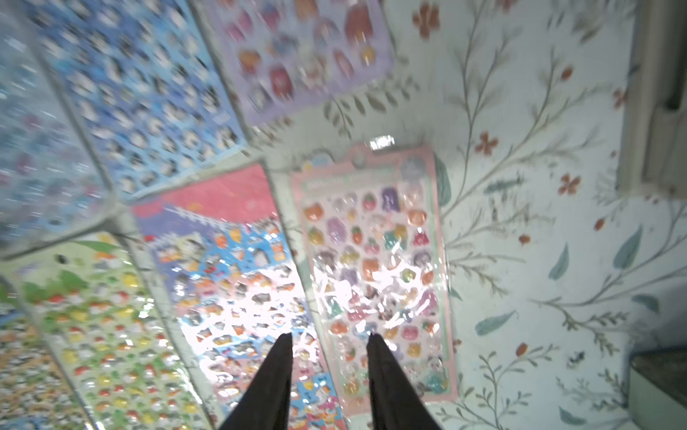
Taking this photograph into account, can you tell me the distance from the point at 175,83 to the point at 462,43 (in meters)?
0.176

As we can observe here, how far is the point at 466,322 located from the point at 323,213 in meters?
0.133

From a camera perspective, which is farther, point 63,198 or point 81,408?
point 81,408

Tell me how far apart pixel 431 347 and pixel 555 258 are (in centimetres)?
10.6

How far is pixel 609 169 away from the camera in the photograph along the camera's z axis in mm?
156

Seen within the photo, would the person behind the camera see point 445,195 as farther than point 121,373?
No

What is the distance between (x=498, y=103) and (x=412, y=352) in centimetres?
17.5

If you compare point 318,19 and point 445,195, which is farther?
point 445,195

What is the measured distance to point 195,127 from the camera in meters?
0.155

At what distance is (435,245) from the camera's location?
0.554ft

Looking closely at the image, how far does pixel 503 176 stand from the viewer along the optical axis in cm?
15.8

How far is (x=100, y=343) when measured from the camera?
7.53 inches

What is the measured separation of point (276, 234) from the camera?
0.168 metres

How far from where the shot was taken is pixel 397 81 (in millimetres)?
147

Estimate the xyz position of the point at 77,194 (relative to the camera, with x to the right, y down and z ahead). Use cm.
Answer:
(-17.6, -1.0, 16.6)

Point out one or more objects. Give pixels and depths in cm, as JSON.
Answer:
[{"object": "red-and-blue sheet", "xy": [230, 261], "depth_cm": 17.5}, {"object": "pink sheet", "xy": [375, 267], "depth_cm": 17.3}]

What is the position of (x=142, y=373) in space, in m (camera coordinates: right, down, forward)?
(-0.155, 0.124, 0.196)

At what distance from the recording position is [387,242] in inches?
6.66
